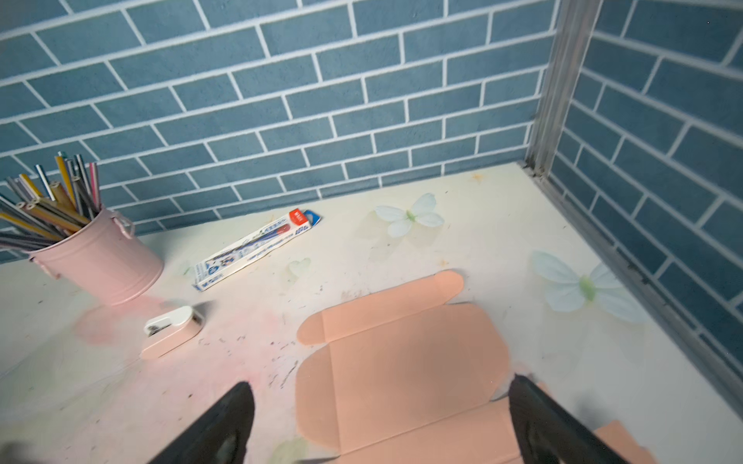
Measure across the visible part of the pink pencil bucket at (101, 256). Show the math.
Actual span: about 11.6 cm
Opposite edges: (79, 230), (121, 302)
Apparent span = sqrt((121 - 79)^2 + (302 - 230)^2) = 83 px
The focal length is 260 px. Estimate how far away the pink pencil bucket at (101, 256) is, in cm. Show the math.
Distance from the camera = focal length * actual span / apparent span = 260 * 11.6 / 83 = 36.3 cm
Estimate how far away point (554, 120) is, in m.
0.446
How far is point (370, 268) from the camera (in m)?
0.371
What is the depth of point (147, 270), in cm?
41.5
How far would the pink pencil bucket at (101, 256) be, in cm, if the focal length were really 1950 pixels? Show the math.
Distance from the camera = focal length * actual span / apparent span = 1950 * 11.6 / 83 = 272.5 cm
